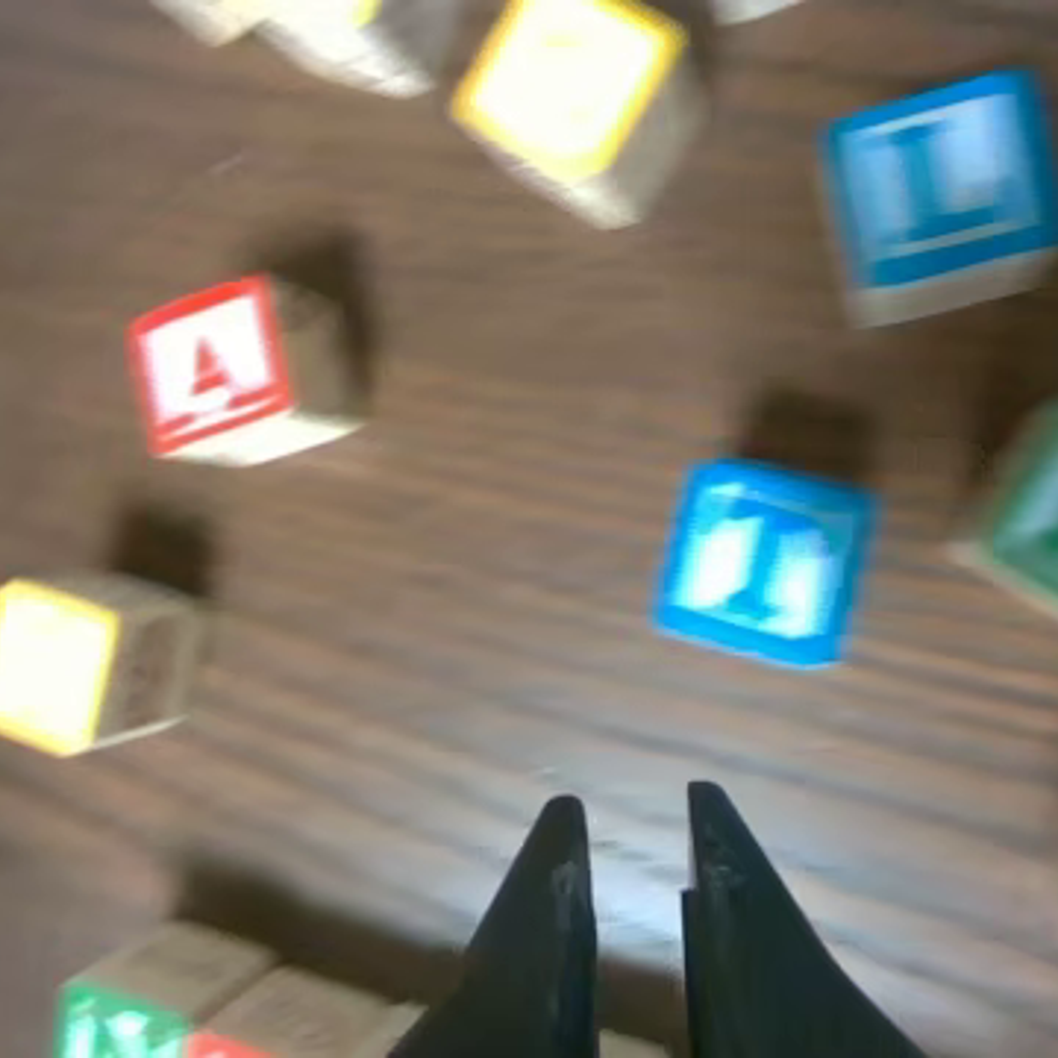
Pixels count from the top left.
Question: The yellow block at (51, 633) is not as close as the red-framed cube at (236, 351) to which side edge of the photo, left or right?
A: right B: left
Answer: A: right

Question: From the camera's view, does putting your hand on the left side of the yellow block at (51, 633) and pushing move the yellow block at (51, 633) toward the blue block at (771, 539)?
A: no B: yes
Answer: B: yes

Question: If columns are counted from the image's left edge, is the blue block at (771, 539)'s column number minus the red-framed cube at (236, 351)'s positive or negative?
A: negative B: positive
Answer: B: positive

Question: Sliding a ruler held flat across the picture from its bottom edge upward, which of the blue block at (771, 539) or the red-framed cube at (236, 351) does the ruler reach first?
A: the red-framed cube B: the blue block
Answer: B: the blue block

